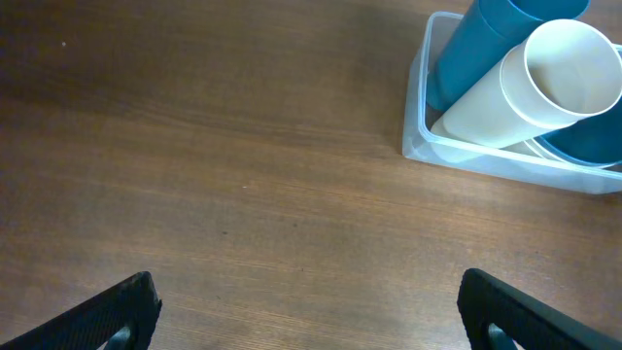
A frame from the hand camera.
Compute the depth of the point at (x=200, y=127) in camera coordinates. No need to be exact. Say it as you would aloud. forty-five centimetres
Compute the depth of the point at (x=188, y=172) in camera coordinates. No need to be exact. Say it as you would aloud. forty-three centimetres
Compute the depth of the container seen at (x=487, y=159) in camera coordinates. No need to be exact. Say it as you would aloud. thirty-nine centimetres
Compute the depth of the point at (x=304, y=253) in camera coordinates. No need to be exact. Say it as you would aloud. forty-one centimetres
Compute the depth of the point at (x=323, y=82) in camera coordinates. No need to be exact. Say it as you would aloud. forty-eight centimetres
